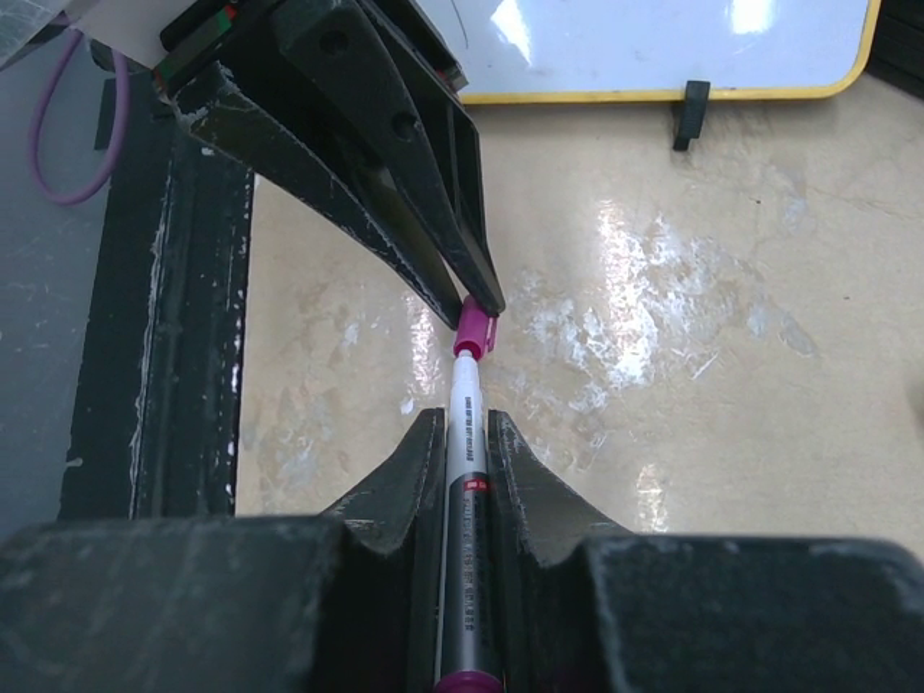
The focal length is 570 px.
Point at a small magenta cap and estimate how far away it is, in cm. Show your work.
Position in the image: (477, 332)
Opposite edges: (460, 325), (495, 333)
Span in pixels = sqrt((495 - 460)^2 + (333 - 325)^2) = 36 px
True span: about 1.4 cm
Distance = focal length * true span / span in pixels = 570 * 1.4 / 36 = 22.2 cm
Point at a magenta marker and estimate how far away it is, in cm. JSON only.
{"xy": [467, 635], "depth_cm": 8.4}
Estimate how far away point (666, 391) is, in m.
0.313
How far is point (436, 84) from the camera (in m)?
0.199
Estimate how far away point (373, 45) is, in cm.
15.2
